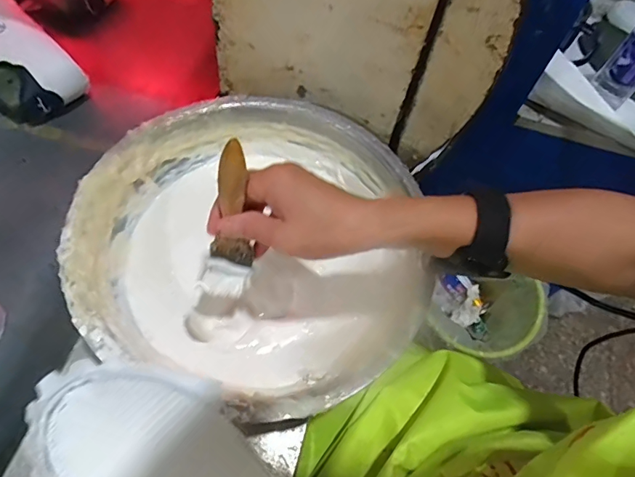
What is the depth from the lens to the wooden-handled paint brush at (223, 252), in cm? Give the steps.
Edge pixels: (239, 141), (212, 294)
Actual size across the line of sight ≈ 11.9 cm
Size in the image = √((239 - 212)² + (294 - 141)²) = 155 px
Focal length ≈ 460 px
Depth = focal length × actual size / size in the image = 460 × 11.9 / 155 = 35.3 cm
